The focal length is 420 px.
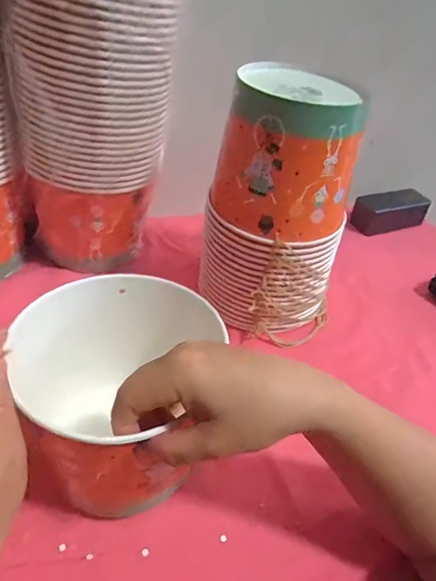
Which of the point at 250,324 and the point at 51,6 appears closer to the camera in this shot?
the point at 51,6

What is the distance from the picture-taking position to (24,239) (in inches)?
21.81

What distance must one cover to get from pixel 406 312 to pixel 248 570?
40.2 centimetres

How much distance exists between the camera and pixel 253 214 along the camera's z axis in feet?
1.401

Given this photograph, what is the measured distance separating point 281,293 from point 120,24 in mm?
301

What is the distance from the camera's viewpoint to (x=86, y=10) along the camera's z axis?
36.2 cm

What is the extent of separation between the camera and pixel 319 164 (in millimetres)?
388

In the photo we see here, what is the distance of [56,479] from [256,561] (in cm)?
17.7

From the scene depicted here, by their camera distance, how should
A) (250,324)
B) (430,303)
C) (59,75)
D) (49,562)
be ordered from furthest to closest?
1. (430,303)
2. (250,324)
3. (59,75)
4. (49,562)

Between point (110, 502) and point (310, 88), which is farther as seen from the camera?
point (310, 88)

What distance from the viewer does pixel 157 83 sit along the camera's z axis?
0.436 metres

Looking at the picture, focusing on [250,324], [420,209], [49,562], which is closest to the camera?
[49,562]

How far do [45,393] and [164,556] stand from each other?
0.165 m

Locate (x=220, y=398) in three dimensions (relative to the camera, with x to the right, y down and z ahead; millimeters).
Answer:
(1, 59, 233)

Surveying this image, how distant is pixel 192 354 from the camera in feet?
0.787

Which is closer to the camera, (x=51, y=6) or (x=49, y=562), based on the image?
(x=49, y=562)

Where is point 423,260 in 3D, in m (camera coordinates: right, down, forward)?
(0.323, -0.047, 0.663)

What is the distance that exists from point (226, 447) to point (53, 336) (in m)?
0.203

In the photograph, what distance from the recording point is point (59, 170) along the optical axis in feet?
1.508

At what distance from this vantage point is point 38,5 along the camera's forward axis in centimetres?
36.8

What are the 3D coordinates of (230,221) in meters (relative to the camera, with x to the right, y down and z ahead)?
(0.014, -0.073, 0.447)

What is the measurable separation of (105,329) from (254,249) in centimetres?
17.5

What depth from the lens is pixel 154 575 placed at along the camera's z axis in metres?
0.325
